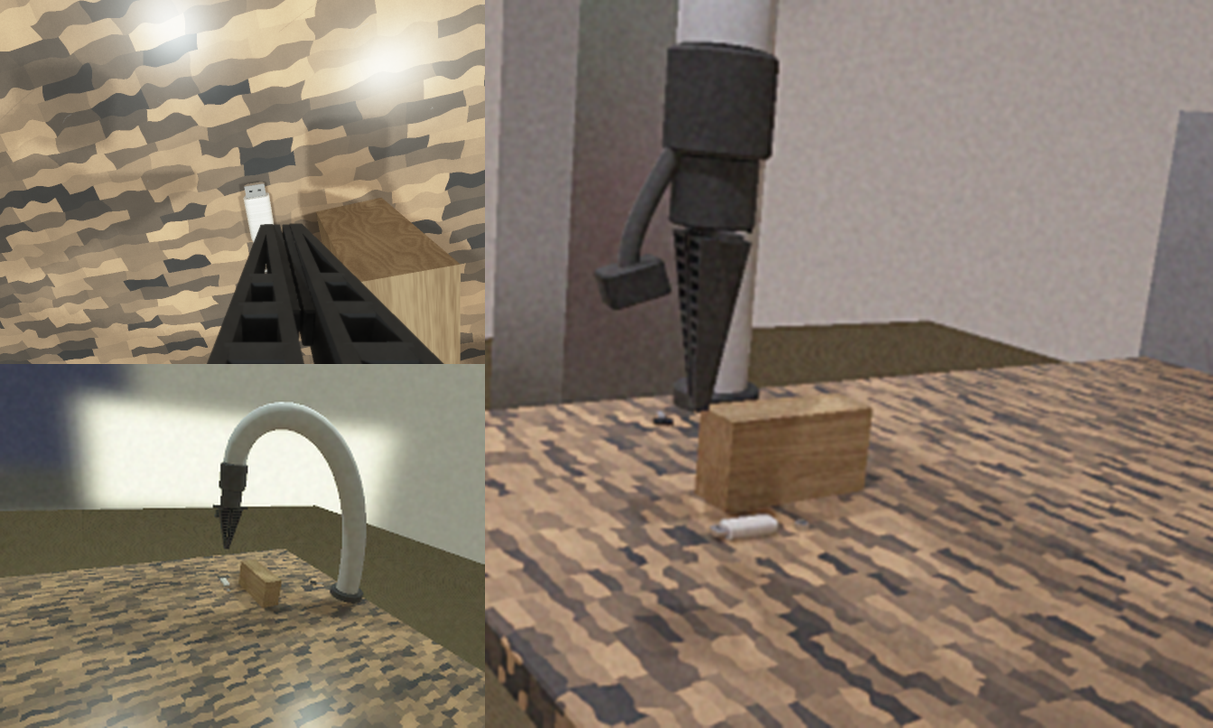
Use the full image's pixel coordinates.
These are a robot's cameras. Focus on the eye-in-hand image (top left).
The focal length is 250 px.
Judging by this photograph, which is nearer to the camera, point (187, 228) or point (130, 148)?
point (130, 148)

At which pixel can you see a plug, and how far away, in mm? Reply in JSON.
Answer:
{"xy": [257, 207], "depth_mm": 177}

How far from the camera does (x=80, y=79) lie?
0.160 metres

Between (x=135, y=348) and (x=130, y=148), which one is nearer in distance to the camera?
(x=130, y=148)

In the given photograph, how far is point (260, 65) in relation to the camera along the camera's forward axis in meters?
0.154

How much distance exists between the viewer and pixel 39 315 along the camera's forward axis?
23.6cm

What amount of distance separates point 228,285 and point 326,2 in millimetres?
213

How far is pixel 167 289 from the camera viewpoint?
0.719ft

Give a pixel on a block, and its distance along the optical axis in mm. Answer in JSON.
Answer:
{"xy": [400, 271], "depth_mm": 119}

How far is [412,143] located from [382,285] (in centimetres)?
10.0

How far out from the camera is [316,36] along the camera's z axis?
0.147 metres

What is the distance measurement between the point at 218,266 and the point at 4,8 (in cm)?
22.3

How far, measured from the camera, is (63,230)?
0.202 metres

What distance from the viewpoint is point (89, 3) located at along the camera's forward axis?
145 millimetres

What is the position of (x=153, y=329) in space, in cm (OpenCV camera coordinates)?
(-8.4, 13.7, 23.7)

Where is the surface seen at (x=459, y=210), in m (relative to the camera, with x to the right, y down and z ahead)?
(0.157, 0.020, 0.183)

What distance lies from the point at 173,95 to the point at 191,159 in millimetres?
44

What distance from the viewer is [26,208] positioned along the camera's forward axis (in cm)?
19.5
